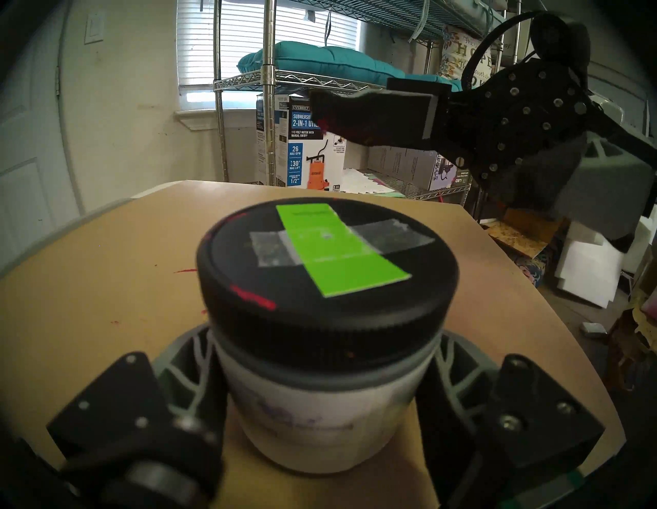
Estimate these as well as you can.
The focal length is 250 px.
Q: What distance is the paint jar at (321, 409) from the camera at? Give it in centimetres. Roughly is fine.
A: about 6 cm
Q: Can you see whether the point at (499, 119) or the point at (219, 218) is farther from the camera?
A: the point at (219, 218)
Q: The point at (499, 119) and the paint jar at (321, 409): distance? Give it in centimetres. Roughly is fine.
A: about 16 cm
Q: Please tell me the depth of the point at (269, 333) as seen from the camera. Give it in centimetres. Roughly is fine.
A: about 5 cm
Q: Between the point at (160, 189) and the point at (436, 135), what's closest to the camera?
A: the point at (436, 135)
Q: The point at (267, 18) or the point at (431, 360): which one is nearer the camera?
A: the point at (431, 360)
